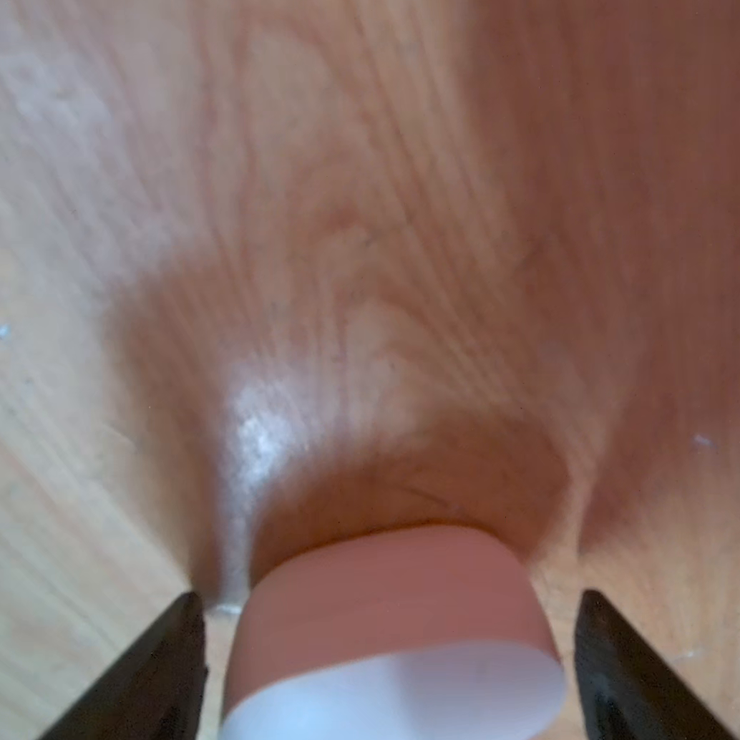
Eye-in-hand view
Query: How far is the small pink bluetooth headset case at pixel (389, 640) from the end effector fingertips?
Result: 2.5 centimetres
